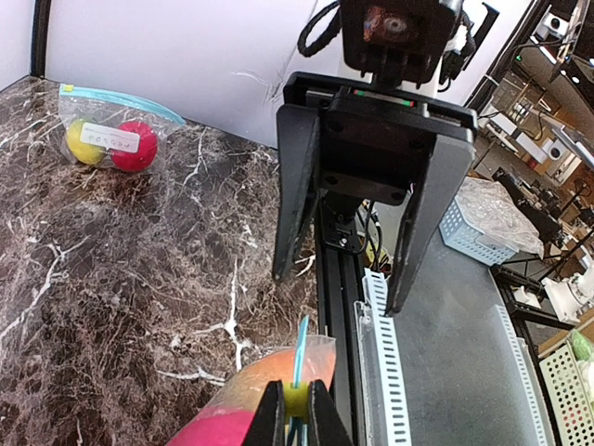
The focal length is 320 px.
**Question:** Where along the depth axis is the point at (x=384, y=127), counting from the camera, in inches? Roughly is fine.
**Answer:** Close to 5 in.

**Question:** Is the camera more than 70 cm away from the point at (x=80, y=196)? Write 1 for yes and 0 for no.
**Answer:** 0

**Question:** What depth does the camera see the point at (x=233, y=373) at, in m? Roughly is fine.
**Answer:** About 0.31 m from the camera.

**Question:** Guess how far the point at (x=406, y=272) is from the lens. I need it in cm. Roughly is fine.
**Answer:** It's roughly 12 cm from the lens.

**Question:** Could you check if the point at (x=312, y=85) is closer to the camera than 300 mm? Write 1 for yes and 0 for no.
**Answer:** 1

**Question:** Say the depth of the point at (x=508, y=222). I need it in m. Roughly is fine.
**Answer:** Depth: 0.70 m.

